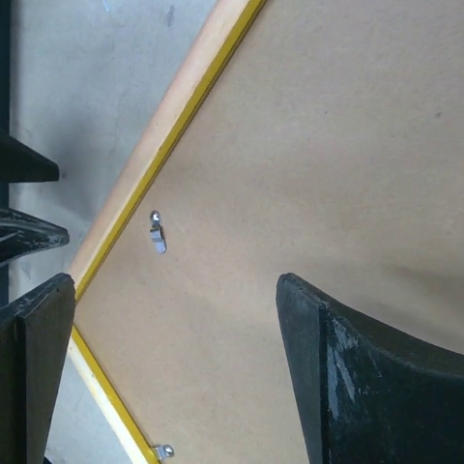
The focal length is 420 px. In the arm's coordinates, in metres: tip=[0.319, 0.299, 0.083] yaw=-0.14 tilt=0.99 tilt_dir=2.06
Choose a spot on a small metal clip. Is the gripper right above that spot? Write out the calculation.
Small metal clip: pixel (156, 227)
Going straight down, the gripper lands at: (267, 255)
Gap right in the image ≈ -0.070 m
Gap up in the image ≈ 0.007 m
Image right, in the arm's axes = (cos(yaw), sin(yaw)) = (cos(-0.14), sin(-0.14)) = (0.990, -0.140)
Image up, in the arm's axes = (-sin(yaw), cos(yaw)) = (0.140, 0.990)
Move = gap right × image right + gap up × image up = -0.070 × (0.990, -0.140) + 0.007 × (0.140, 0.990) = (-0.068, 0.017) m
Goal = tip + move = (0.319, 0.299) + (-0.068, 0.017) = (0.251, 0.316) m
Distance to move = √((-0.068)² + 0.017²) = 0.070 m
Lined up (within 0.02 m)? 0.070 ≥ 0.02, so no
